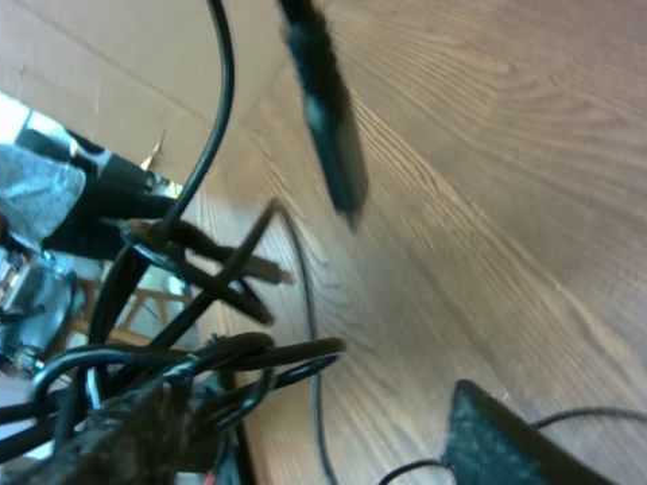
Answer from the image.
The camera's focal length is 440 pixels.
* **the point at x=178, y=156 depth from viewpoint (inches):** 34.1
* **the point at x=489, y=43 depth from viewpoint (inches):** 18.2
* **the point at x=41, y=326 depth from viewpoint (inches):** 77.5
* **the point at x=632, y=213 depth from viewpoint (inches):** 12.0
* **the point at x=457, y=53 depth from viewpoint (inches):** 19.4
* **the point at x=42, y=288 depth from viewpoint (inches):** 85.6
